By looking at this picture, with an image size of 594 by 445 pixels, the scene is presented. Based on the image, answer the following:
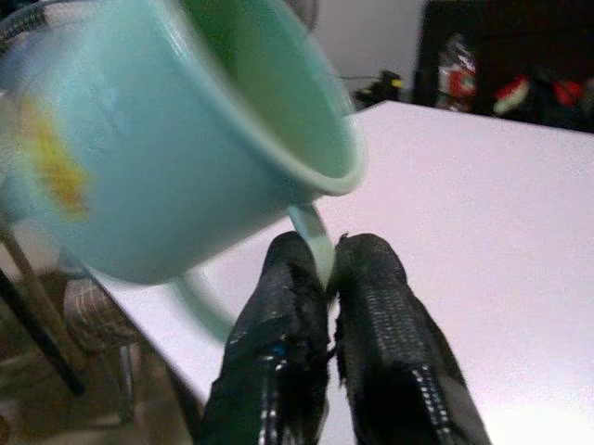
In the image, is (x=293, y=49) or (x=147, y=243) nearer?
(x=147, y=243)

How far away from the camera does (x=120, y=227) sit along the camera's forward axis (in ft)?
0.33

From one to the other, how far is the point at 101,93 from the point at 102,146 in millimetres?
13

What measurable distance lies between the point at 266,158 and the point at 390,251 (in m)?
0.03

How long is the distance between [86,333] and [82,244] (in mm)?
715

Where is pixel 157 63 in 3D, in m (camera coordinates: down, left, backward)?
(-0.031, 0.028, -0.075)

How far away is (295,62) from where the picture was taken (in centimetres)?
14.3

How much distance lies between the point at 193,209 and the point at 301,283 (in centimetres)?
3.4

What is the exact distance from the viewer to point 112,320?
71.2 cm

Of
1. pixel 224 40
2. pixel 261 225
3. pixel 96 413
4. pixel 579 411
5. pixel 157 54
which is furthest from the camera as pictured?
pixel 96 413

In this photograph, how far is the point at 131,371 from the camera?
942 millimetres

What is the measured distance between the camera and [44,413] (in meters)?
0.88

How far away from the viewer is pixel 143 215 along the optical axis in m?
0.10

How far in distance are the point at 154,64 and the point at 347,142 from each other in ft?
0.24

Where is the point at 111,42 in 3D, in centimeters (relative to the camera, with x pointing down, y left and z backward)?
(-3.8, 4.0, -8.0)

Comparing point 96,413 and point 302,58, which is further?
point 96,413

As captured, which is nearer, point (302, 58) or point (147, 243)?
point (147, 243)

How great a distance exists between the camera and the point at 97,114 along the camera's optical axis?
0.09 m

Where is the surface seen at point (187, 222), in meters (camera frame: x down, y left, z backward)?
(0.001, 0.028, -0.096)

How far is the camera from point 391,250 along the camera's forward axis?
8.5 centimetres

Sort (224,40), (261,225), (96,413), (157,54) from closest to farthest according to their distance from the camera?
(157,54)
(261,225)
(224,40)
(96,413)

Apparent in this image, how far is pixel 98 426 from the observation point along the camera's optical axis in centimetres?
85.0

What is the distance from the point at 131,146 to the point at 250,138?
1.18 inches
